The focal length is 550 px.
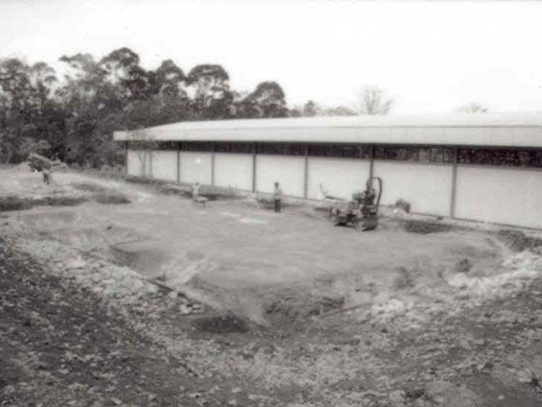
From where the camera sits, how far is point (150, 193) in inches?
1097

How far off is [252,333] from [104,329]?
241 centimetres

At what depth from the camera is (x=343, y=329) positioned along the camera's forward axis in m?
9.40

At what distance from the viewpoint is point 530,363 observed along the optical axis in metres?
7.61

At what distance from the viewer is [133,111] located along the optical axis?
4676 cm

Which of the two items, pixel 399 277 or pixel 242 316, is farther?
pixel 399 277

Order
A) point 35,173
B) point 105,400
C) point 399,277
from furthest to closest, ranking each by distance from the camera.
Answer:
point 35,173 → point 399,277 → point 105,400

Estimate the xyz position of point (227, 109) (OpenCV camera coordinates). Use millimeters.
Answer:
(-4713, -10211, 59792)

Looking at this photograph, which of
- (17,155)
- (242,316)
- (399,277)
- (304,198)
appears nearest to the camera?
(242,316)

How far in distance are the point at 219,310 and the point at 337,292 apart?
8.11 feet

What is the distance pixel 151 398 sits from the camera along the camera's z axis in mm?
6271

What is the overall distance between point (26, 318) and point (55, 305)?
1.15 metres

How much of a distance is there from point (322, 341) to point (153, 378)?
123 inches

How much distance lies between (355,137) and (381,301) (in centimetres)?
1219

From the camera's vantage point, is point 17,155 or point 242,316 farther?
point 17,155

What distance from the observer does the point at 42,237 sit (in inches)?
593

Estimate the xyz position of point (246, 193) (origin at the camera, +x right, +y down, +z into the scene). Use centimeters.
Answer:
(-126, -51, 2765)

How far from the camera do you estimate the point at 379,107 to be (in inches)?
2517

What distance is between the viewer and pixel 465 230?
1756cm

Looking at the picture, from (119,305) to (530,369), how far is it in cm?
680

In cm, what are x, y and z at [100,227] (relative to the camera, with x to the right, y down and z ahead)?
(-513, 74, 1645)

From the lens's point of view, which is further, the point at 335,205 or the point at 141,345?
the point at 335,205

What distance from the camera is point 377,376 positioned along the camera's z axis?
7616 mm
